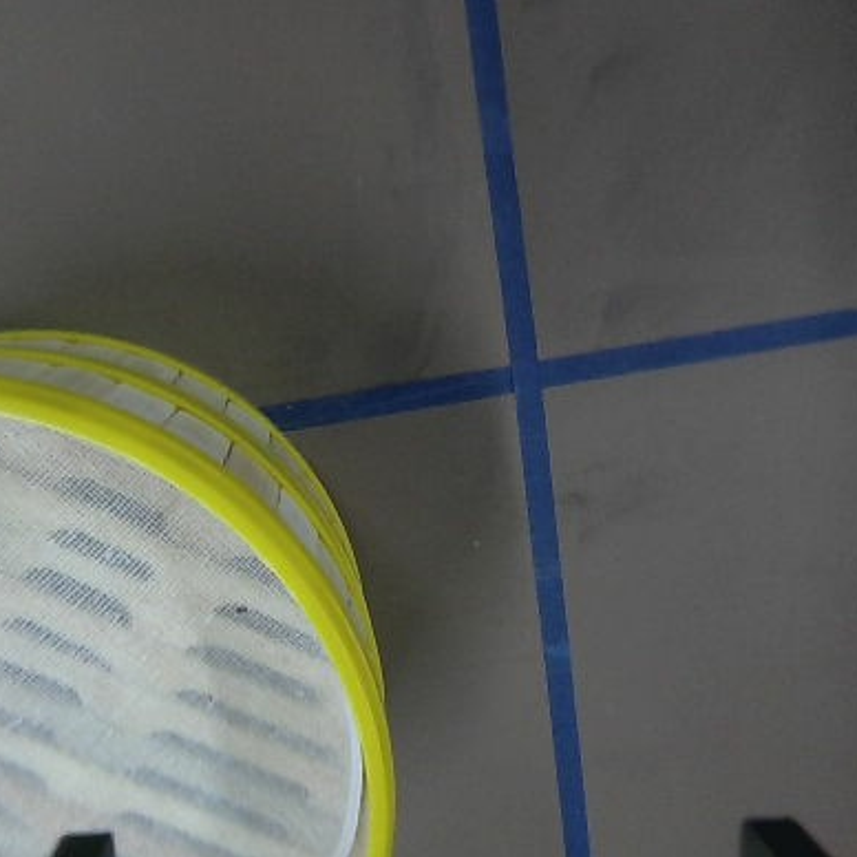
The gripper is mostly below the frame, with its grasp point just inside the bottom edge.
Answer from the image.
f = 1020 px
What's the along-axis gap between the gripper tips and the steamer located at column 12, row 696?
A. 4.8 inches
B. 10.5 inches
A
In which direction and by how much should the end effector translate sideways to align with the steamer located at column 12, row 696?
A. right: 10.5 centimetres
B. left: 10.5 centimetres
B
